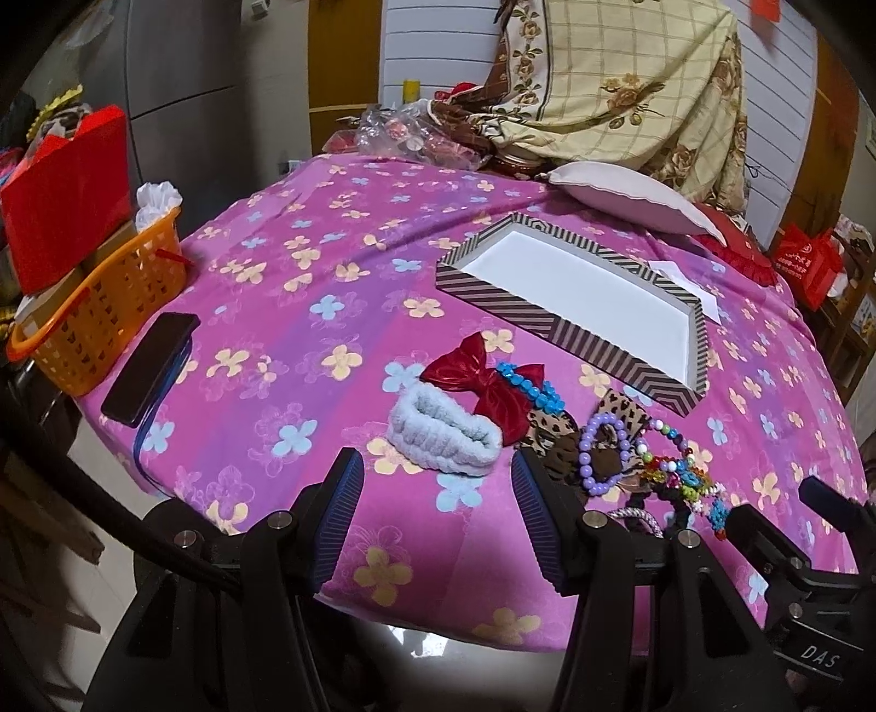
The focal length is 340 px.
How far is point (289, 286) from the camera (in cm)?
37.2
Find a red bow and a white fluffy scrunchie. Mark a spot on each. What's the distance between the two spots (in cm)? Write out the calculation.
Red bow: at (460, 369), depth ≈ 29.7 cm
White fluffy scrunchie: at (433, 431), depth ≈ 22.0 cm
Difference in the image plane ≈ 4.7 cm
Depth difference = 29.7 - 22.0 = 7.7 cm
Distance = √(difference in the image plane² + depth difference²) = √(4.7² + 7.7²) = 9.0 cm
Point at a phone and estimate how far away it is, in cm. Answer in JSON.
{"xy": [153, 367], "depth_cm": 27.2}
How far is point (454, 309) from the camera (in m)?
0.37
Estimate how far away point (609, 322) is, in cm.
37.9
